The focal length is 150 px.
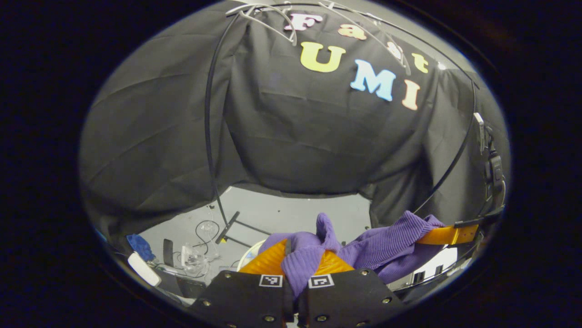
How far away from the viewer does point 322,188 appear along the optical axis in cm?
129.9

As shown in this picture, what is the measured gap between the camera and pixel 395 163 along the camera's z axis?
937 mm

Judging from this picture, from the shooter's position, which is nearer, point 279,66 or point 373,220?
point 279,66

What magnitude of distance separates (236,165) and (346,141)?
92.5 centimetres

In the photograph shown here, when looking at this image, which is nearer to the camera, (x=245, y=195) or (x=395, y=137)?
(x=395, y=137)

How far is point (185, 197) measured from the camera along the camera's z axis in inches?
37.42

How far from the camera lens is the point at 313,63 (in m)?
0.753

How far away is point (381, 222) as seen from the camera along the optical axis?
1196 mm

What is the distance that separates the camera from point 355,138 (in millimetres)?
958

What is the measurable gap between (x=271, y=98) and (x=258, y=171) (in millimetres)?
729

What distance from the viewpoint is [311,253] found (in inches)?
3.50

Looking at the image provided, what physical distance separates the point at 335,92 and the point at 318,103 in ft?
0.499

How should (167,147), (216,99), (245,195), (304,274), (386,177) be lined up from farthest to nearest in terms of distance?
1. (245,195)
2. (386,177)
3. (216,99)
4. (167,147)
5. (304,274)

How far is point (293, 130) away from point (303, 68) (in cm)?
52.6

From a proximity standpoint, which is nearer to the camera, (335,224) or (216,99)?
(216,99)

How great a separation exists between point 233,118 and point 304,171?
747 millimetres

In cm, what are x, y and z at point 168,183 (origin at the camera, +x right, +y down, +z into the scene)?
(-89.1, 13.6, 77.6)

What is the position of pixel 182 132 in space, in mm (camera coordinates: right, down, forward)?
(-708, -256, 725)

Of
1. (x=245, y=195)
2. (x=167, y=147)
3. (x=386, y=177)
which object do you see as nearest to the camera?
(x=167, y=147)

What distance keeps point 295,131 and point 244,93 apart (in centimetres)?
49.3

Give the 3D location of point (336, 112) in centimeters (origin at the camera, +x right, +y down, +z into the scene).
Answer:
(31.1, -41.7, 89.0)

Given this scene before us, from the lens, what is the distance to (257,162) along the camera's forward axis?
1227mm

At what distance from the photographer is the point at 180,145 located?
2.481 feet
